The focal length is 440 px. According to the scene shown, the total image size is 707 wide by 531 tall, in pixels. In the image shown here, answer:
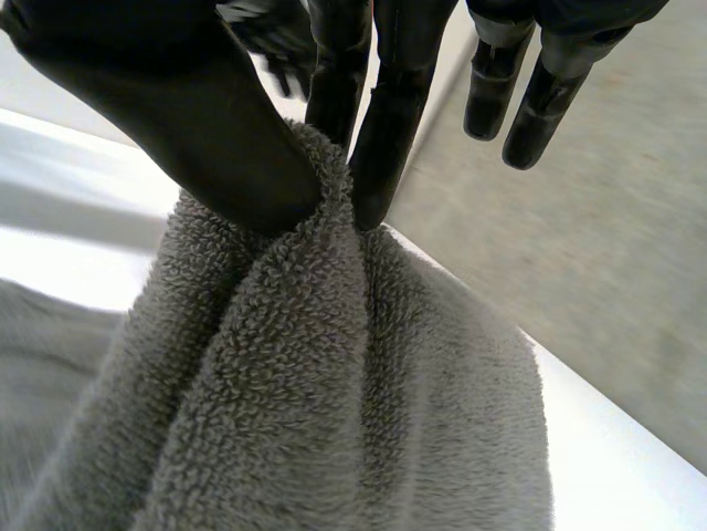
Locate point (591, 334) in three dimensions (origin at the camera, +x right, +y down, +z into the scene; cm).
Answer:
(36.1, 10.9, 64.6)

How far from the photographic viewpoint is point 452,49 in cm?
87.9

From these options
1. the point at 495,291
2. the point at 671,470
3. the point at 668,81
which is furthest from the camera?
the point at 495,291

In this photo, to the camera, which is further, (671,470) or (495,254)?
(495,254)

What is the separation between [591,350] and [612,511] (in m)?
0.32

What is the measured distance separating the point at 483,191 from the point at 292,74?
1.821 ft

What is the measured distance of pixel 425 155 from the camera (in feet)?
3.12

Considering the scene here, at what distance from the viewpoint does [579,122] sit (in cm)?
70.8

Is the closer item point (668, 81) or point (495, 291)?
point (668, 81)

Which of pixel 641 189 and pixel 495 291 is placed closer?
pixel 641 189

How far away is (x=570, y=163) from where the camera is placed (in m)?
0.71

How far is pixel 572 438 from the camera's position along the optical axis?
44.8 cm

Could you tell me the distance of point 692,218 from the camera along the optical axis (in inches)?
22.61

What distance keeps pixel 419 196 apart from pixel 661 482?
0.65 metres

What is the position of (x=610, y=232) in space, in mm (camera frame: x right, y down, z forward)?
(391, -43, 648)

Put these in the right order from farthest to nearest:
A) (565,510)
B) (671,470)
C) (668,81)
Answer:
(668,81), (671,470), (565,510)

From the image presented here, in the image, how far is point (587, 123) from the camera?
2.290 ft

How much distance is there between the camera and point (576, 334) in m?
0.66

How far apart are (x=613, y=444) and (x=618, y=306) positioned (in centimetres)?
21.6

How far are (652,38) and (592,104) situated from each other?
0.11 metres

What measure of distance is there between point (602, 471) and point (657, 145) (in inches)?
18.27

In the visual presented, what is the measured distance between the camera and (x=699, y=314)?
553mm

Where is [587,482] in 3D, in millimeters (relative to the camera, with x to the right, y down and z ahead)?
(212, 197, 385)
